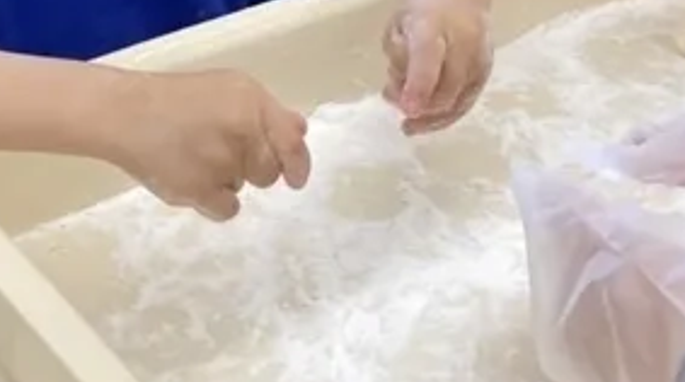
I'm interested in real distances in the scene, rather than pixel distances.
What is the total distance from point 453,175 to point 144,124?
179 millimetres

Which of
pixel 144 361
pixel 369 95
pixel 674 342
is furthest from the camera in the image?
pixel 369 95

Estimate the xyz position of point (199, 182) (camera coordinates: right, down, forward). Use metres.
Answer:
(-0.05, 0.00, 0.61)

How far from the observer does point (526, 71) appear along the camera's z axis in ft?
2.59

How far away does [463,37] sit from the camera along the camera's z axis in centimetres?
70

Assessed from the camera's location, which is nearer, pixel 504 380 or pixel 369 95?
pixel 504 380

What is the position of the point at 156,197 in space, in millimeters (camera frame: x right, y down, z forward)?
(-78, 3, 664)

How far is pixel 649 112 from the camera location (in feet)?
2.51

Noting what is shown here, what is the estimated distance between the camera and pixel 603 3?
2.73ft

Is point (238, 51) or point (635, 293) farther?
point (238, 51)

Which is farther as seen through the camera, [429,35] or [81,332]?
[429,35]

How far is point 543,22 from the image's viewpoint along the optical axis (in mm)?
816

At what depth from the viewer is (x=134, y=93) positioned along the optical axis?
1.99 ft

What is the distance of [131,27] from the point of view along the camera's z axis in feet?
2.67

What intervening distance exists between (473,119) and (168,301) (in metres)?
0.19

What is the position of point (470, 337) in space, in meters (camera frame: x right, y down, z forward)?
(0.05, 0.06, 0.64)

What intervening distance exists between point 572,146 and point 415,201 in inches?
3.3

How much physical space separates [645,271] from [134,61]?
245 millimetres

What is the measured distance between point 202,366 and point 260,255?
2.7 inches

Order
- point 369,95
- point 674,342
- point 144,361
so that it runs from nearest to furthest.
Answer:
point 674,342
point 144,361
point 369,95

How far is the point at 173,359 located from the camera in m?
0.63

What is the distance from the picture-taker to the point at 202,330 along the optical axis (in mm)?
639

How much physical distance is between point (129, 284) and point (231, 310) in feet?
0.15
